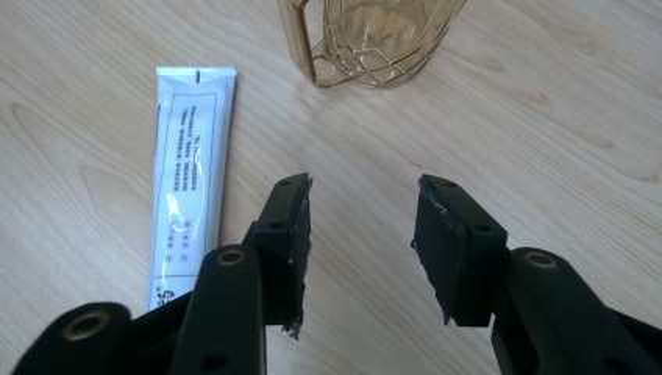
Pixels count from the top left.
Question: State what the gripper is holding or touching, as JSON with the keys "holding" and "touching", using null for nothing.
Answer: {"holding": null, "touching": null}

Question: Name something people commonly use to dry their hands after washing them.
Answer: A towel.

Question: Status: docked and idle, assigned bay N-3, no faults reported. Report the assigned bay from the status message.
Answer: The assigned bay is N-3.

Question: Checking: how far is the spot at pixel (545, 207) from the spot at (188, 166), in meters? A rough figure will do.
Answer: 0.21

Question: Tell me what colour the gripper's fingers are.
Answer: The gripper's fingers are black.

Question: Could you check if the spot at (188, 166) is closer to the camera than 0.1 m? True or false?
Answer: false

Question: How far off is the spot at pixel (384, 92) from whoever took this picture, in meters? A rough figure will do.
Answer: 0.22

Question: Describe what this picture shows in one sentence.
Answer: An open black gripper is above a light wood-grain surface with a white printed tube on the left and a clear amber-tinted container with a handle at the top.

Question: Tell me the distance between the spot at pixel (377, 60) and the spot at pixel (375, 153). I need it in meters. A rough figure will do.
Answer: 0.05

